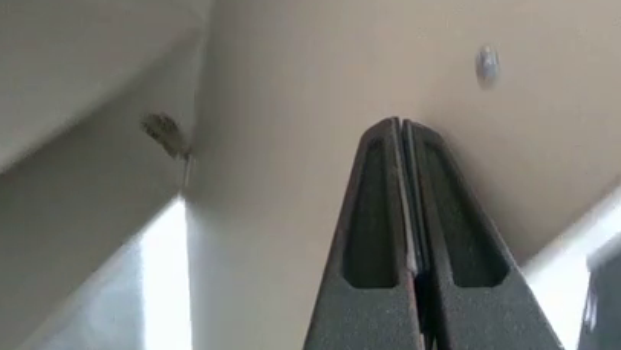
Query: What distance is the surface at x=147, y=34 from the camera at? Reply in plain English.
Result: From the viewpoint of this photo, the surface at x=147, y=34 is 441 millimetres away.
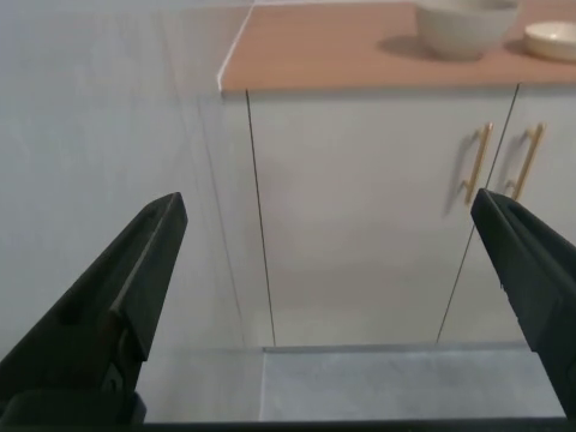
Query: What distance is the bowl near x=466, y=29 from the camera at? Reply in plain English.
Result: From the viewpoint of this photo, the bowl near x=466, y=29 is 500 millimetres away.
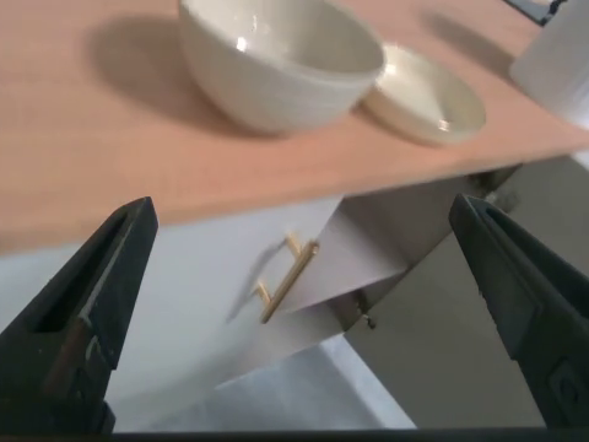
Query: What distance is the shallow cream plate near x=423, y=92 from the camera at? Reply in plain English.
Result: From the viewpoint of this photo, the shallow cream plate near x=423, y=92 is 441 millimetres away.
